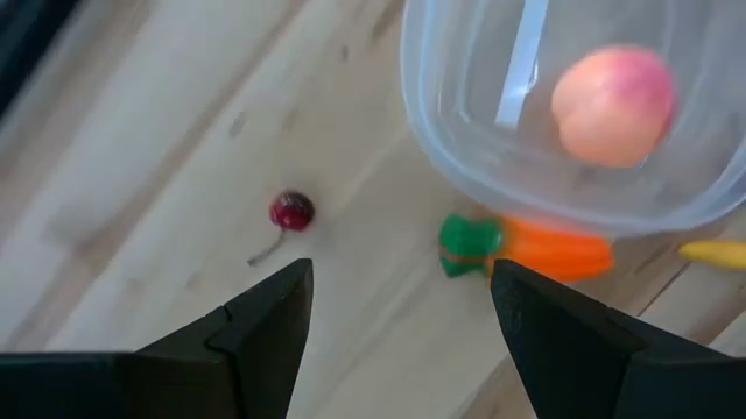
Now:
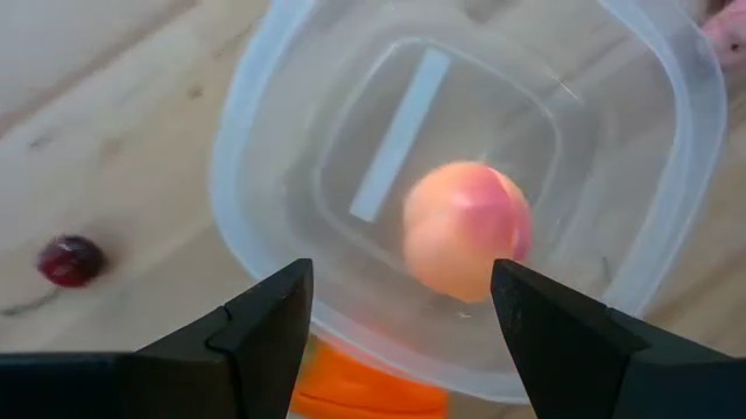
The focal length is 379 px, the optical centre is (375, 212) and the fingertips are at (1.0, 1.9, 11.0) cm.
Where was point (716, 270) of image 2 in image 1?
out of view
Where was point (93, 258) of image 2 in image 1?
[307, 207]
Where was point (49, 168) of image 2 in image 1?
[248, 146]
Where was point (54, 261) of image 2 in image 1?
[282, 212]
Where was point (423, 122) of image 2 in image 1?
[544, 27]
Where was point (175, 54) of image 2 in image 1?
[319, 24]
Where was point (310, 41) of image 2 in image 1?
out of view
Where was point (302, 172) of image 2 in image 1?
[449, 97]
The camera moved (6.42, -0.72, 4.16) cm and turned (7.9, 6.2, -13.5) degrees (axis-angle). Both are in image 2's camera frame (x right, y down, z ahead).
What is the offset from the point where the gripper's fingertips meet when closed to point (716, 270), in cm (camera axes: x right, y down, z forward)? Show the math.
Match in image 1: out of view, so can't triangulate
Depth by eye ≈ 19.3 cm
Right of the camera ≈ 17.6 cm
Down from the camera ≈ 3.0 cm
From the fingertips = (right, down, depth) − fingertips = (17.6, 3.0, 19.3) − (1.0, 1.9, 11.0) = (16.6, 1.1, 8.3) cm
If I closed now, would that point be between the fingertips? no
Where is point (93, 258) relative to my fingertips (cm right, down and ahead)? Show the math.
Match in image 1: (307, 207)
Lens distortion: small
Corrected for the turn = (307, 207) rotated by (-7.9, -6.2, 13.5) degrees = (260, 238)
Shift in x = 260 − 93 = 167 px
Pixels from centre = 260 − 375 = -115 px
Depth = (focal length × move right − pixels from centre × move ahead) ÷ shift = (379 × 6.42 − (-115) × 4.16) ÷ 167 = (2433.18 − (-478.4)) ÷ 167 = 2911.58 ÷ 167 = 17.4 cm
Right of the camera ≈ -13.2 cm
Down from the camera ≈ 2.1 cm
From the fingertips = (right, down, depth) − fingertips = (-13.2, 2.1, 17.4) − (1.0, 1.9, 11.0) = (-14.2, 0.2, 6.4) cm
If I closed now, would that point be between the fingertips? no
